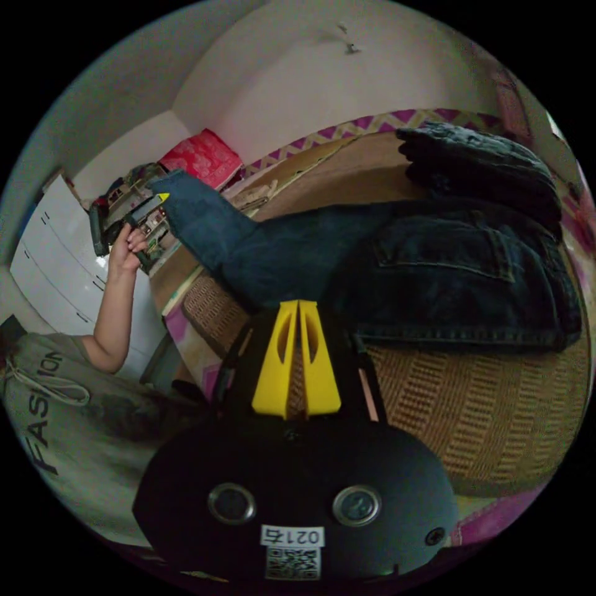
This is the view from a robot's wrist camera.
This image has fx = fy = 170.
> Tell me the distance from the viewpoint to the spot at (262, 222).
~582mm
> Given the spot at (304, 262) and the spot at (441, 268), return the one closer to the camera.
The spot at (441, 268)
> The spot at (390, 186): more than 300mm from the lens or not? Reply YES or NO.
YES
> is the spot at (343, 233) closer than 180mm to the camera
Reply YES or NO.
NO
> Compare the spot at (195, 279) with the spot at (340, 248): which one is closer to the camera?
The spot at (340, 248)
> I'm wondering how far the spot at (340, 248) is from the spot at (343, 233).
~49mm
